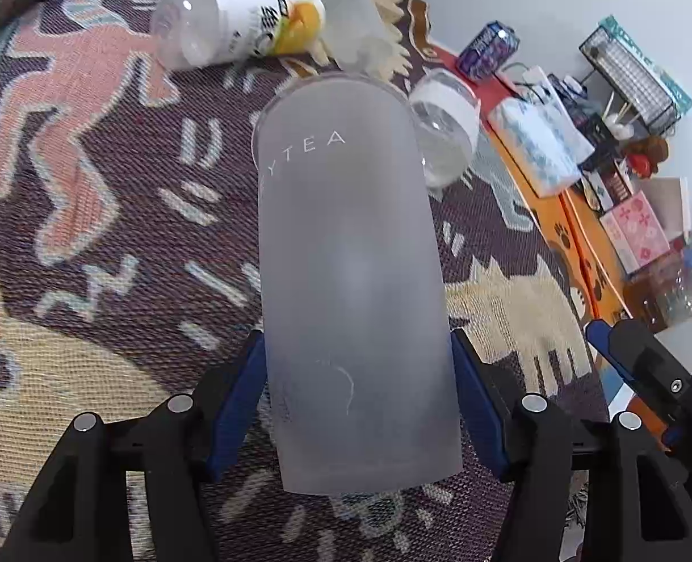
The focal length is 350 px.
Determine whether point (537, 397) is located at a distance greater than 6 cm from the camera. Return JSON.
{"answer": true}
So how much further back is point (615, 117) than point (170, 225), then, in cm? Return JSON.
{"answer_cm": 34.3}
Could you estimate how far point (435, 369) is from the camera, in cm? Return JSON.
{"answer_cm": 10.4}
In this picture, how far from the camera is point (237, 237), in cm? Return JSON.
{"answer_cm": 17.2}
